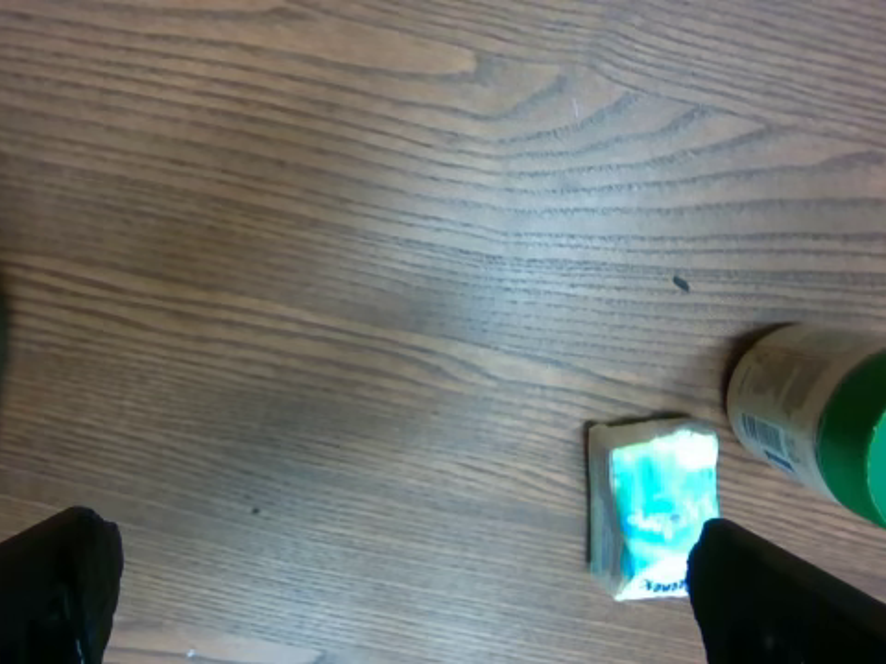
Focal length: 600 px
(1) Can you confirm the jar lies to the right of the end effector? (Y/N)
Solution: Y
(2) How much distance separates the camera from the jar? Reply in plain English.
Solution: The jar lies at roughly 20 cm from the camera.
